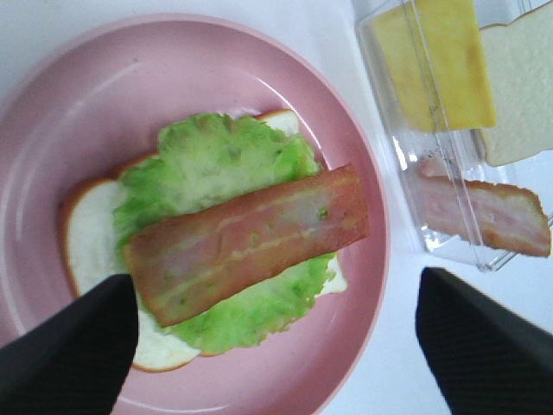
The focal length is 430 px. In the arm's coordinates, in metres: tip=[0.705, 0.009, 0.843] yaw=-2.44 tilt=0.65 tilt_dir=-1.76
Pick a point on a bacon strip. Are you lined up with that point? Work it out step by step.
Bacon strip: at (188, 261)
Where the gripper would land if it went straight down: (182, 263)
Offset right in the image: about 0.002 m
Offset up in the image: about 0.001 m
Image right, in the arm's axes = (cos(yaw), sin(yaw)) = (cos(-2.44), sin(-2.44)) = (-0.764, -0.645)
Image up, in the arm's axes = (-sin(yaw), cos(yaw)) = (0.645, -0.764)
Move = offset right * image right + offset up * image up = 0.002 * (-0.764, -0.645) + 0.001 * (0.645, -0.764) = (-0.001, -0.002) m
Target = tip + move = (0.705, 0.009) + (-0.001, -0.002) = (0.704, 0.007) m
Distance to move = sqrt((-0.001)^2 + (-0.002)^2) = 0.002 m
Lined up (within 0.02 m)? 0.002 < 0.02, so yes
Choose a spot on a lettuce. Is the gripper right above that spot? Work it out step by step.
Lettuce: at (213, 157)
Where the gripper would land if it went straight down: (182, 263)
Offset right in the image: about 0.017 m
Offset up in the image: about 0.048 m
Image right, in the arm's axes = (cos(yaw), sin(yaw)) = (cos(-2.44), sin(-2.44)) = (-0.764, -0.645)
Image up, in the arm's axes = (-sin(yaw), cos(yaw)) = (0.645, -0.764)
Move = offset right * image right + offset up * image up = 0.017 * (-0.764, -0.645) + 0.048 * (0.645, -0.764) = (0.018, -0.048) m
Target = tip + move = (0.705, 0.009) + (0.018, -0.048) = (0.723, -0.039) m
Distance to move = sqrt(0.018^2 + (-0.048)^2) = 0.051 m
Lined up (within 0.02 m)? 0.051 >= 0.02, so no
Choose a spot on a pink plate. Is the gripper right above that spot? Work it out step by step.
Pink plate: at (89, 110)
Where the gripper would land if it went straight down: (182, 263)
Offset right in the image: about -0.035 m
Offset up in the image: about 0.067 m
Image right, in the arm's axes = (cos(yaw), sin(yaw)) = (cos(-2.44), sin(-2.44)) = (-0.764, -0.645)
Image up, in the arm's axes = (-sin(yaw), cos(yaw)) = (0.645, -0.764)
Move = offset right * image right + offset up * image up = -0.035 * (-0.764, -0.645) + 0.067 * (0.645, -0.764) = (0.070, -0.029) m
Target = tip + move = (0.705, 0.009) + (0.070, -0.029) = (0.775, -0.020) m
Distance to move = sqrt(0.070^2 + (-0.029)^2) = 0.076 m
Lined up (within 0.02 m)? 0.076 >= 0.02, so no
